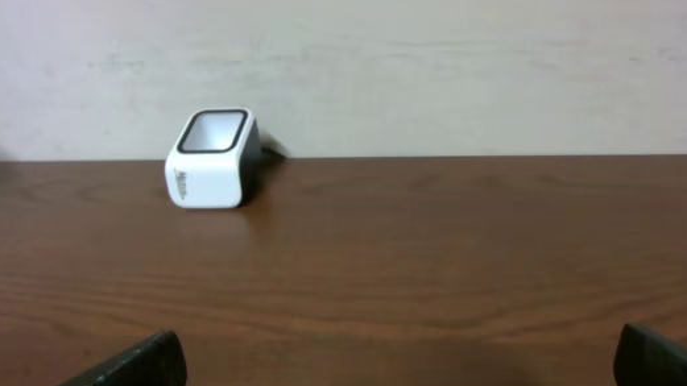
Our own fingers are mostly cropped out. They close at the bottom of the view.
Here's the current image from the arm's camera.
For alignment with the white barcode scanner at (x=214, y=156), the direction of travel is left.
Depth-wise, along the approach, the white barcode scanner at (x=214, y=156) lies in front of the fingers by 0.370 meters.
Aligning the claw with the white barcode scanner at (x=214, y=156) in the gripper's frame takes 0.195 meters to the left and 0.065 meters down.
